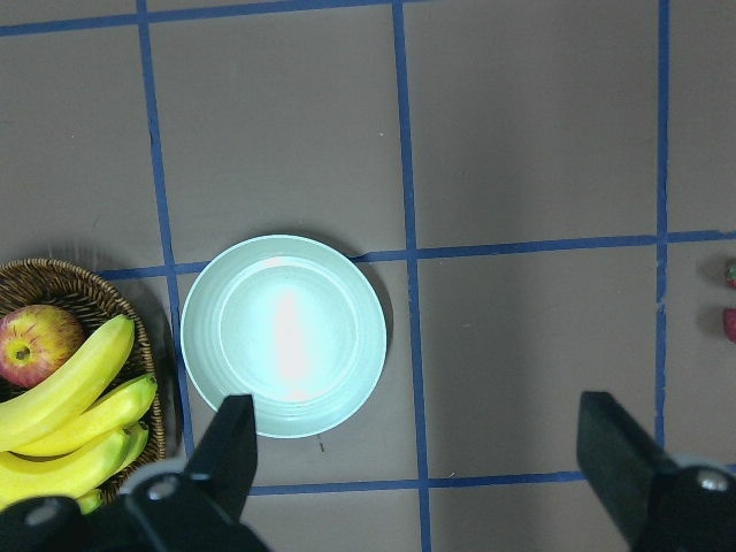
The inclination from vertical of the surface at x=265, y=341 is 88°.
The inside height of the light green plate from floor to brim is 1.6 cm.
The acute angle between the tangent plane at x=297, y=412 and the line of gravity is 68°.
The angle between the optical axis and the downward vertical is 8°.
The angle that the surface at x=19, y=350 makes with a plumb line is 84°.
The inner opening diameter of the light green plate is 18.5 cm.
